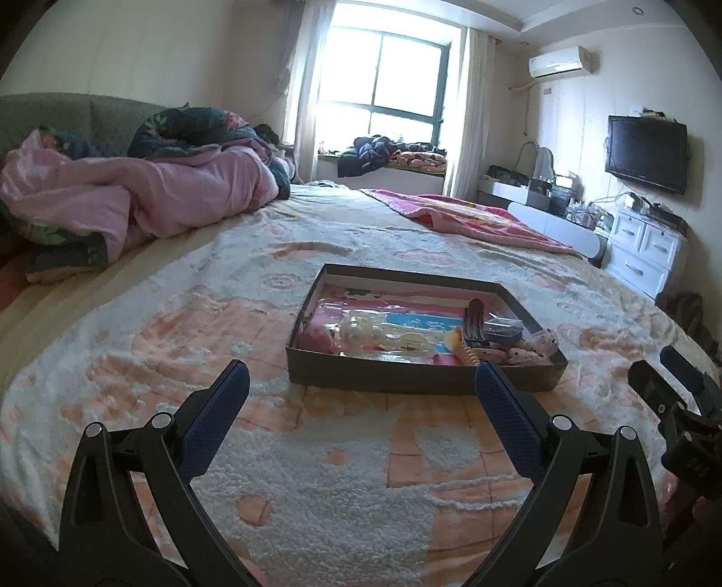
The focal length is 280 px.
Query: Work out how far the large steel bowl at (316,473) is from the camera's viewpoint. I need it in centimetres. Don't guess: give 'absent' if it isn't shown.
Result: absent
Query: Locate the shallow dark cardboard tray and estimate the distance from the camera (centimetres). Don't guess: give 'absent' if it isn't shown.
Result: (406,377), 23.9 cm
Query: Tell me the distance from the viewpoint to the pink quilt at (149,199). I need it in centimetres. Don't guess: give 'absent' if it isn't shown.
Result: Somewhere near 49.4 cm.
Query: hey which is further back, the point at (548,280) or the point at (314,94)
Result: The point at (314,94) is the farther one.
